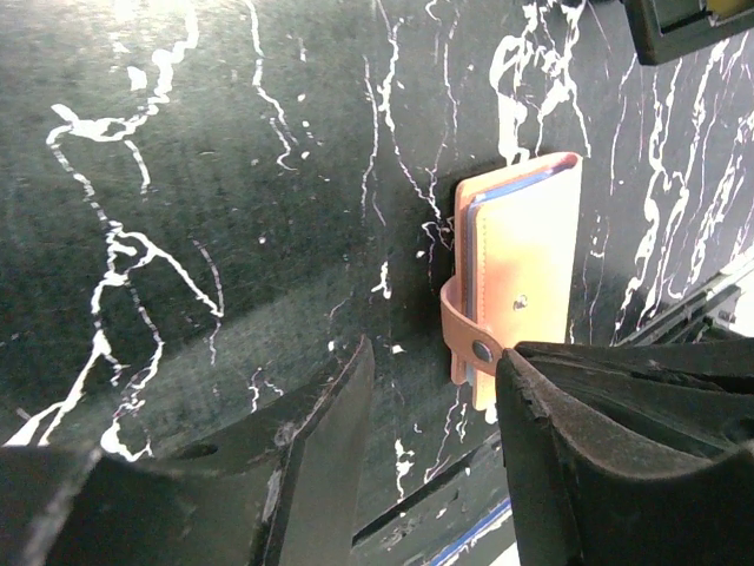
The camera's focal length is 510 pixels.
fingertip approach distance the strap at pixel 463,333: 4.0 centimeters
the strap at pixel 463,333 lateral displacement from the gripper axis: 1.3 centimeters right
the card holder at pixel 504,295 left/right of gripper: Right
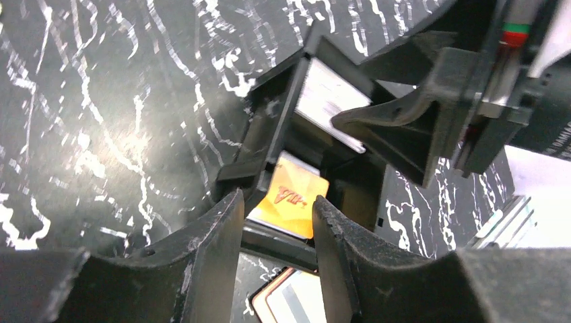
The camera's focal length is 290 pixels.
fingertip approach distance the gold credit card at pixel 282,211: 4.7 centimeters
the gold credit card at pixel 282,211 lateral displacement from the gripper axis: 0.4 centimeters right
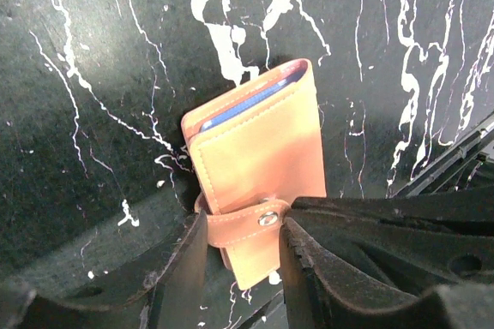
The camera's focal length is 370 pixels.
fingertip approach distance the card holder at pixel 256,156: 3.2 centimeters
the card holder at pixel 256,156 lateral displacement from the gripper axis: 0.7 centimeters right
